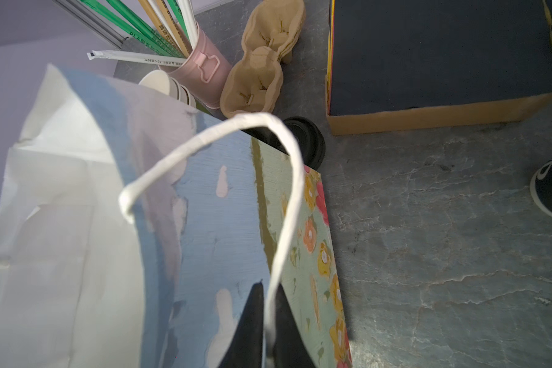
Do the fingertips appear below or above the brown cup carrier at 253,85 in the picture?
below
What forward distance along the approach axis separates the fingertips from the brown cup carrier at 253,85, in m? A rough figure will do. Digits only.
0.34
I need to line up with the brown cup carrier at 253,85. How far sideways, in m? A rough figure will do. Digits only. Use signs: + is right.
-0.02
